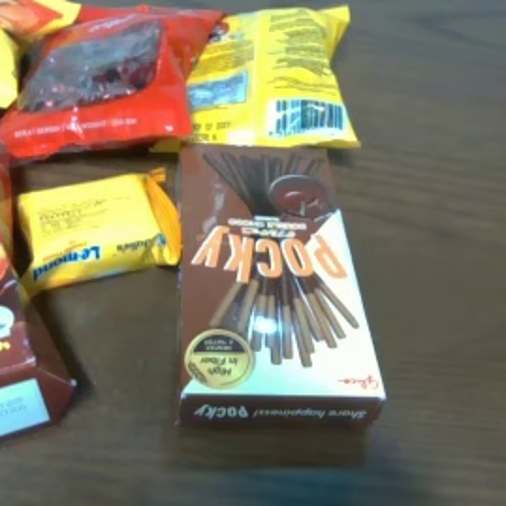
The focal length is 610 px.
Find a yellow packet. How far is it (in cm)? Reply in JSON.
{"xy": [98, 224], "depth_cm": 26.5}
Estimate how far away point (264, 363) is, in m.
0.223
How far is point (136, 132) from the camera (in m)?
0.299
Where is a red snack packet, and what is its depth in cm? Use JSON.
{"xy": [102, 100], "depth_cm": 30.7}
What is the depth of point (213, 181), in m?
0.282
